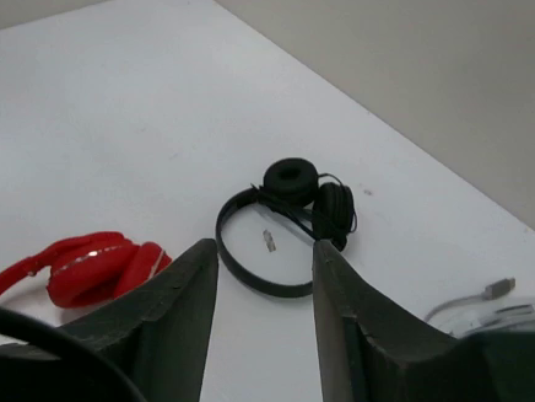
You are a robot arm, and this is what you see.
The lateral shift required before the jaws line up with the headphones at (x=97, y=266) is 15.9 cm to the left.
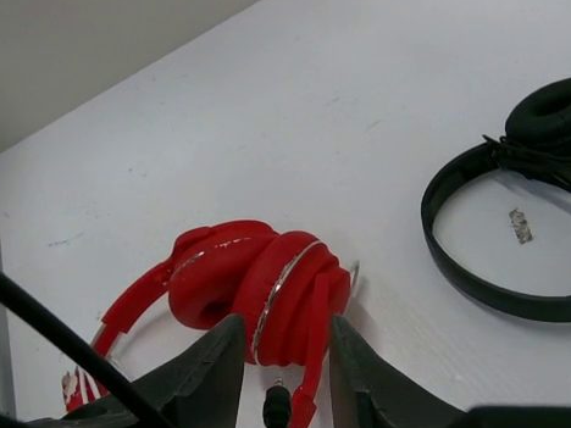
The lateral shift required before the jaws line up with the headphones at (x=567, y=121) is 17.4 cm to the right.
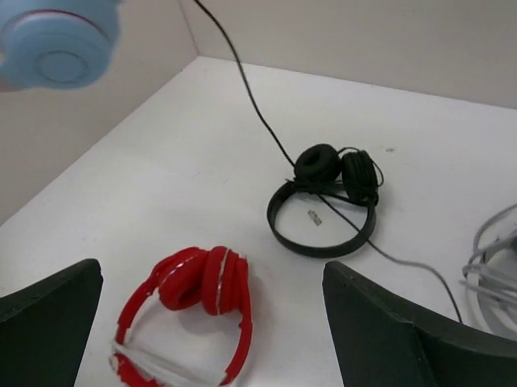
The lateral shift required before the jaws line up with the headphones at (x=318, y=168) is 13.5 cm to the right.
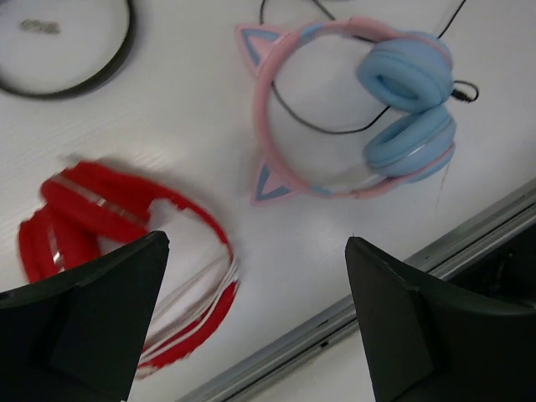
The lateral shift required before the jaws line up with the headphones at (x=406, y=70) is 13.1 cm to the right.
